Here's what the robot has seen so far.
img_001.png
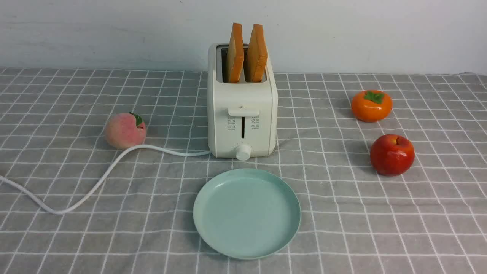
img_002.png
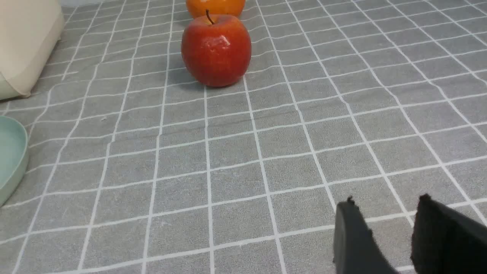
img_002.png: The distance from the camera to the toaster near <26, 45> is 42.7 cm.
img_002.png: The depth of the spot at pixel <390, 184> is 27.6 cm.
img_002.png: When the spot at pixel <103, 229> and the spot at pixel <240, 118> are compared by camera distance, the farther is the spot at pixel <240, 118>.
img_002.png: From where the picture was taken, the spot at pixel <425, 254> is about 10.5 cm away.
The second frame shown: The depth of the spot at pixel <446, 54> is 39.7 cm.
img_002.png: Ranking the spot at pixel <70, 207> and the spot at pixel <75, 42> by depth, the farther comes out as the spot at pixel <75, 42>.
